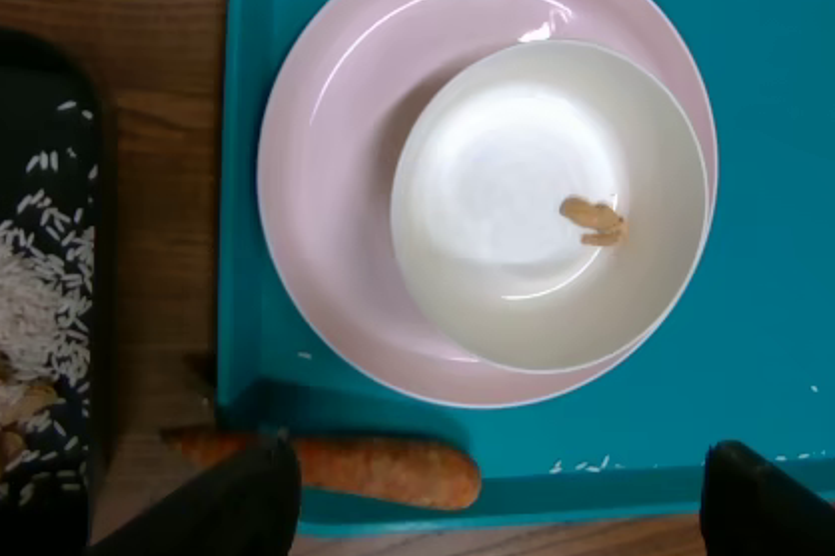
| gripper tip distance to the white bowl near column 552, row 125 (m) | 0.193 |
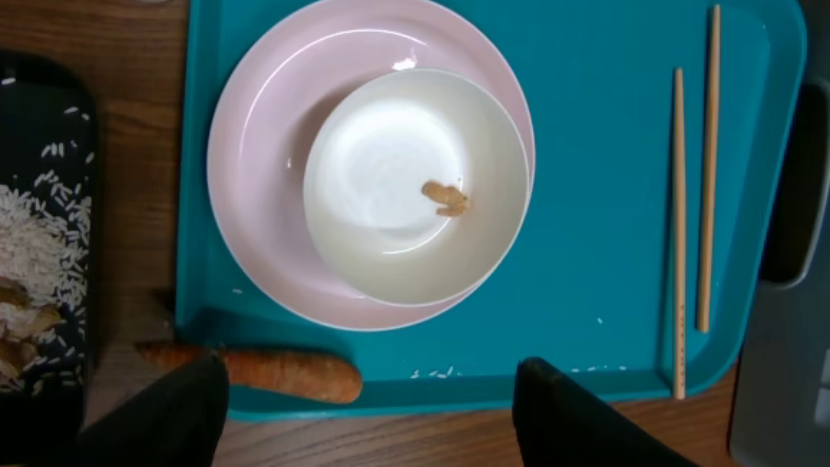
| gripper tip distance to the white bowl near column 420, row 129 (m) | 0.195 |
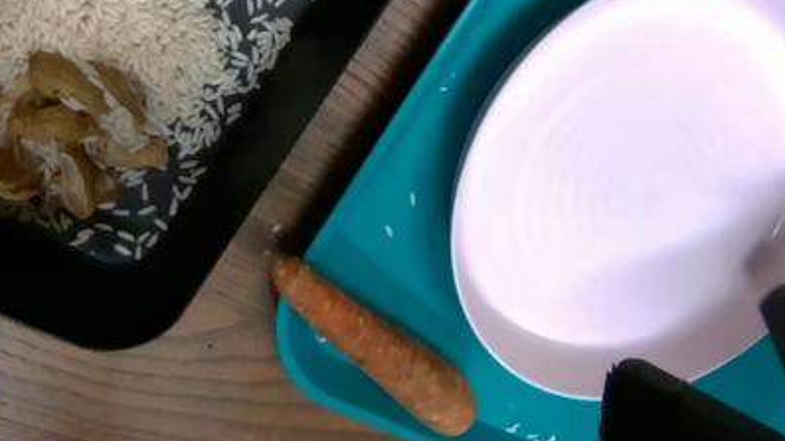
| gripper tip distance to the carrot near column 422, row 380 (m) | 0.169 |
